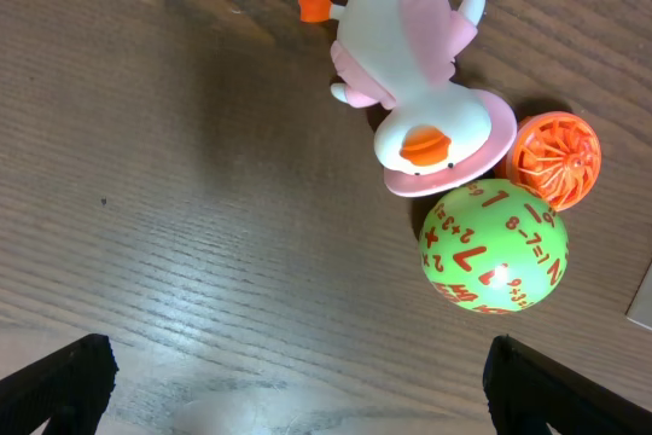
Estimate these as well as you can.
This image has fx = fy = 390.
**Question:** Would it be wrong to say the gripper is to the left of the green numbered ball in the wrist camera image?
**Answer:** no

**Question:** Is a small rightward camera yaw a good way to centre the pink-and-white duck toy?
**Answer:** yes

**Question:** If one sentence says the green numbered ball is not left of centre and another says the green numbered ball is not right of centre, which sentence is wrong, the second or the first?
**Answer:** the second

